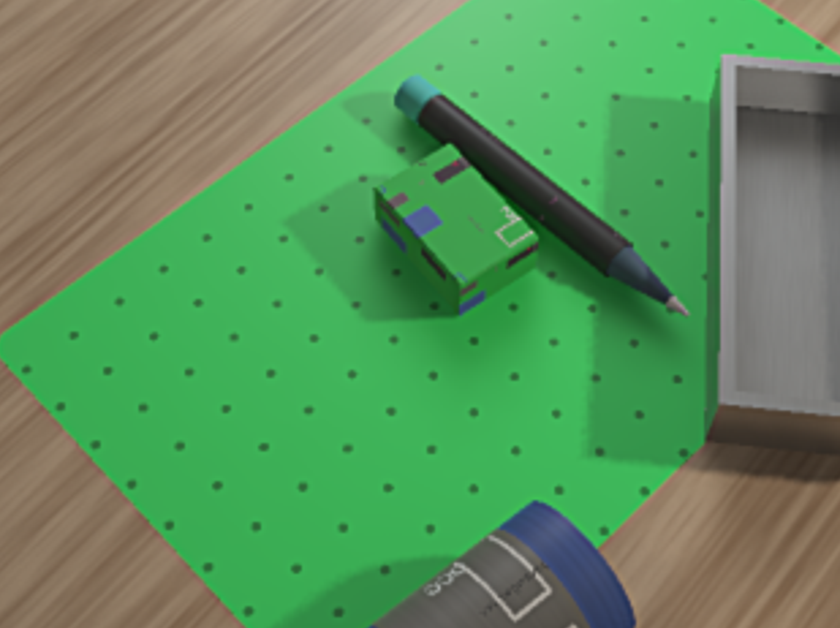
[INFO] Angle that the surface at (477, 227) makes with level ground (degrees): 0
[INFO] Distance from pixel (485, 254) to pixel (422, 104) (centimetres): 7.9
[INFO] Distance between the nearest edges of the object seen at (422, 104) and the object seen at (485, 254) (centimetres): 0.6
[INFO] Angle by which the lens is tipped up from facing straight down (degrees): 31
